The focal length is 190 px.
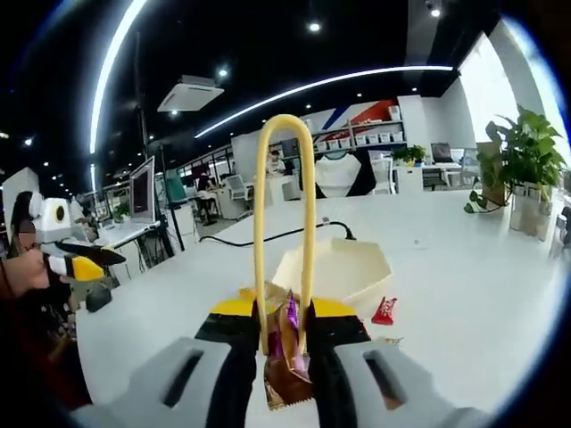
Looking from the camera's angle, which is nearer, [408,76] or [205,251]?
[205,251]

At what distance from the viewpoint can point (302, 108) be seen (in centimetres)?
472.1

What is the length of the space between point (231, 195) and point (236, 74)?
2.520m

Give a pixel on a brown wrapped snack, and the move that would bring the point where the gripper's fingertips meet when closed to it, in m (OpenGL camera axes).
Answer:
(287, 370), offset (-0.009, -0.033, 0.050)

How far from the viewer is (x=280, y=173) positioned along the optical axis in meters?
4.724

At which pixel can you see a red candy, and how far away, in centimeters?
(384, 310), 19.8 centimeters

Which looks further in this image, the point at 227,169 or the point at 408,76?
the point at 227,169

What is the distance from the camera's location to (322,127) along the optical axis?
484.9 cm

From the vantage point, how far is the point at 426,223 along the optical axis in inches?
17.09

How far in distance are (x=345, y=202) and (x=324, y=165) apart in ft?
1.206

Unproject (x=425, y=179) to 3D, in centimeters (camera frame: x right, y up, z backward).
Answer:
(265.0, 61.5, -273.3)

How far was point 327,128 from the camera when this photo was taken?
4794 millimetres

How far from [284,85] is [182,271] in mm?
4107

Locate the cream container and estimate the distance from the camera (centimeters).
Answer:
[343,263], 35.4 centimeters

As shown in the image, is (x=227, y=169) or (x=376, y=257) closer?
(x=376, y=257)

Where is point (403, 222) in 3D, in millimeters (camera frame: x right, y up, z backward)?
(368, -30, -488)

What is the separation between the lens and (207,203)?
4.378 meters

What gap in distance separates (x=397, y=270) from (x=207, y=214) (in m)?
4.593

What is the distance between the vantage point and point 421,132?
3.317 meters

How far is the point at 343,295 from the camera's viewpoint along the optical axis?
26.2cm
